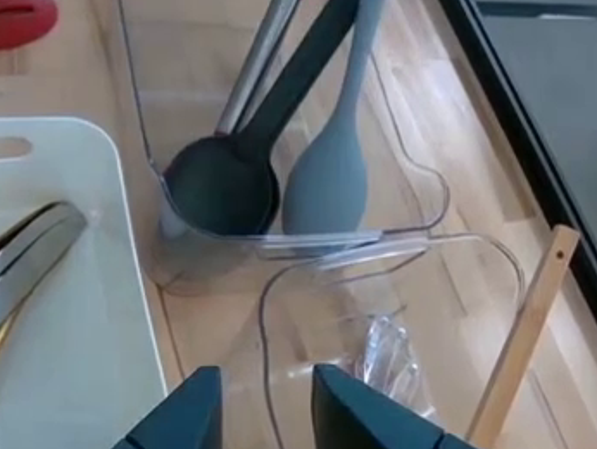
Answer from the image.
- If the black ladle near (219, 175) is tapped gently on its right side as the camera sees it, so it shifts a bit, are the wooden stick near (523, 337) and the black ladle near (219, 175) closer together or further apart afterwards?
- Further apart
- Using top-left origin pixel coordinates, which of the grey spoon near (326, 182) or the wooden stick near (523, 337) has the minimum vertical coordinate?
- The grey spoon
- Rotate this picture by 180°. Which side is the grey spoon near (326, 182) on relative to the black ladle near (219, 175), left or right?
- Left
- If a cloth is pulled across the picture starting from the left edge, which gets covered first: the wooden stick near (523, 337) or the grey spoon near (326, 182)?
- The grey spoon
